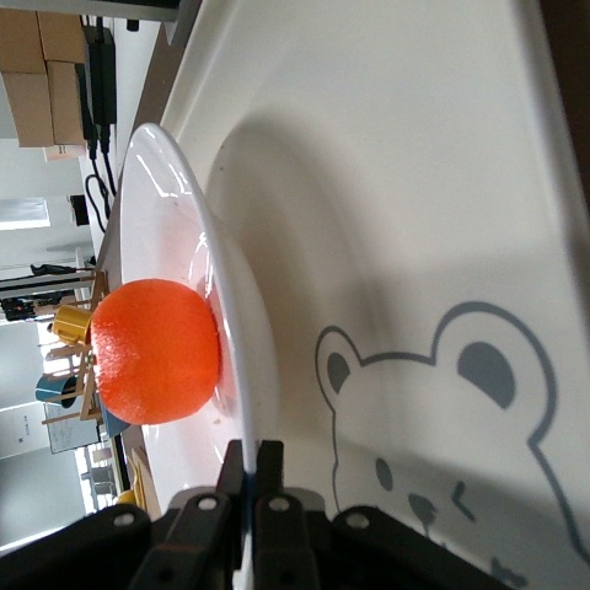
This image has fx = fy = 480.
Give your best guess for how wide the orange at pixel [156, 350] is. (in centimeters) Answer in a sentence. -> Side to side, the width of the orange at pixel [156, 350] is about 5.5 centimeters.
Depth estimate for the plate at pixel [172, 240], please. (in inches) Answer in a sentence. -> Looking through the camera, the plate at pixel [172, 240] is about 9.8 inches away.
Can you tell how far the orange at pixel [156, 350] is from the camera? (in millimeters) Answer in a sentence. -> The camera sees the orange at pixel [156, 350] at a depth of 209 millimeters.
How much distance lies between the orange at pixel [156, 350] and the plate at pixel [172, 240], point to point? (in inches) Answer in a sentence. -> The distance of the orange at pixel [156, 350] from the plate at pixel [172, 240] is about 2.7 inches.
